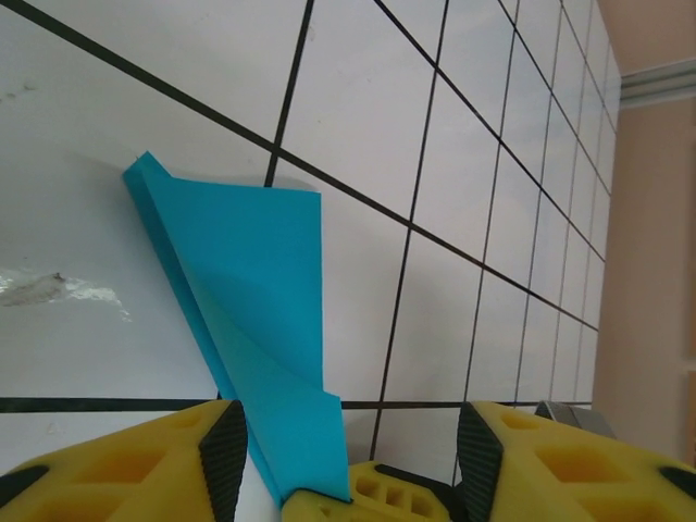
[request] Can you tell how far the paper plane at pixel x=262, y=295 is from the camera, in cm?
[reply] 16.7 cm.
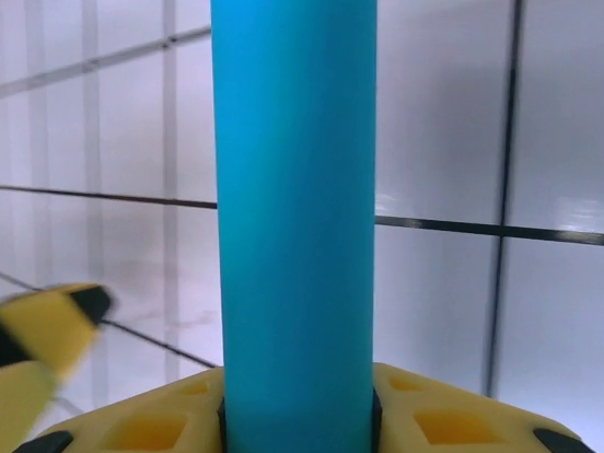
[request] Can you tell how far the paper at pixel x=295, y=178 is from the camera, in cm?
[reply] 6.4 cm.
